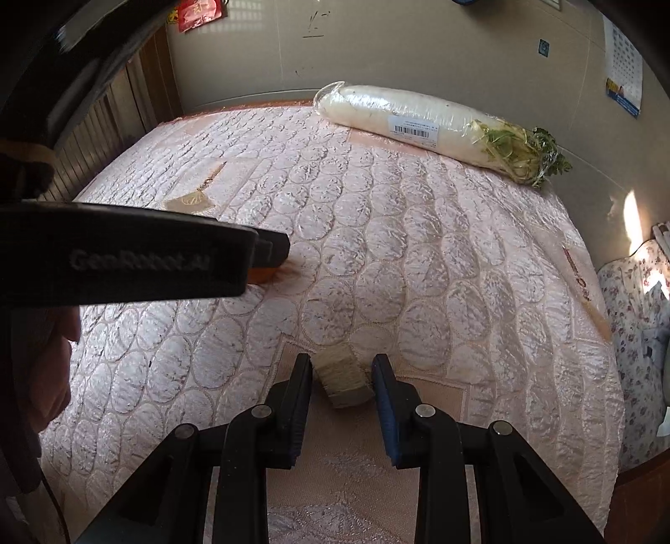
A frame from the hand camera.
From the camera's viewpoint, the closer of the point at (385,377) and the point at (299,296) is the point at (385,377).
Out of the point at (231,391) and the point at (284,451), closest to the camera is the point at (284,451).
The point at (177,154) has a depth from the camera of 29.3 centimeters.
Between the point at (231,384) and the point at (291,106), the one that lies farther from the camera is the point at (291,106).
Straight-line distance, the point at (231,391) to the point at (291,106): 48.3 centimeters.
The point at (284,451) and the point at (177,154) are 41.5 centimeters apart.
